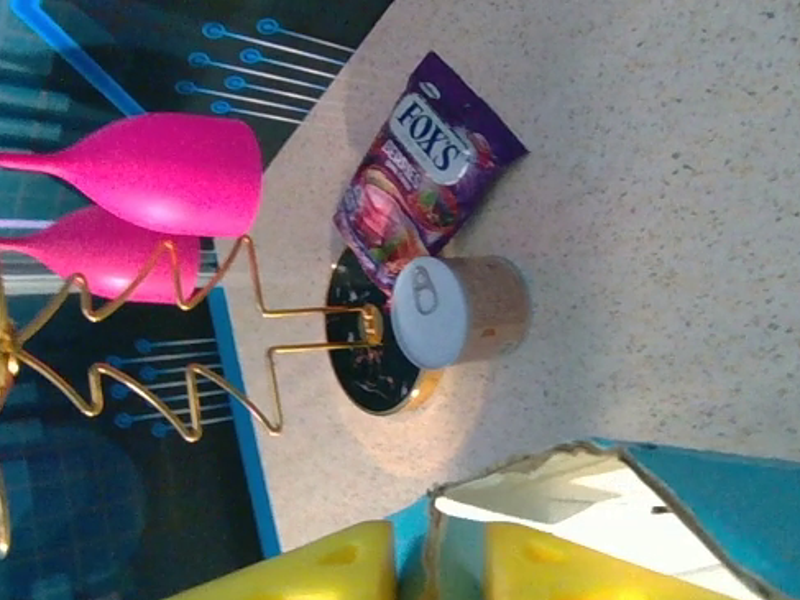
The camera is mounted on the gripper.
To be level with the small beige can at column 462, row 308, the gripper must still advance 29.6 cm.
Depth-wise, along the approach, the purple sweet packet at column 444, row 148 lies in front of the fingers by 38.9 cm.
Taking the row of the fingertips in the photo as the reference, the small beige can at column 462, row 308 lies above it.
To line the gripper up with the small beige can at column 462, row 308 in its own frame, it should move 1.8 cm right and 10.2 cm down.
